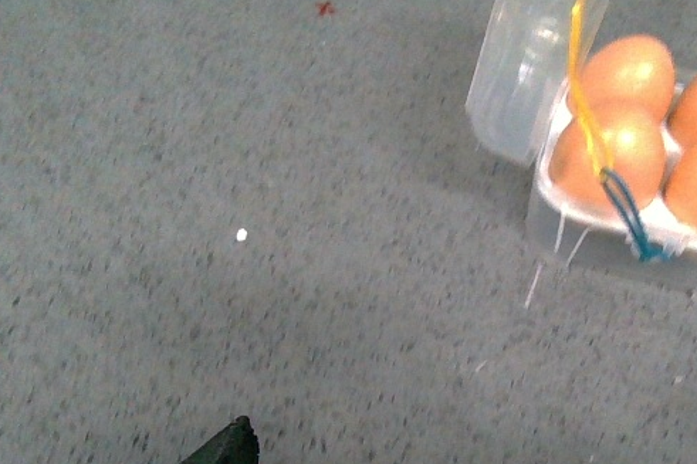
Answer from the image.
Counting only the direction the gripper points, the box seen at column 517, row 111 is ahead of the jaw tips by 0.129 m.
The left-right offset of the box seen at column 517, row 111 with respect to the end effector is 0.021 m right.
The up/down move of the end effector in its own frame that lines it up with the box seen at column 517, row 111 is 0.031 m up.
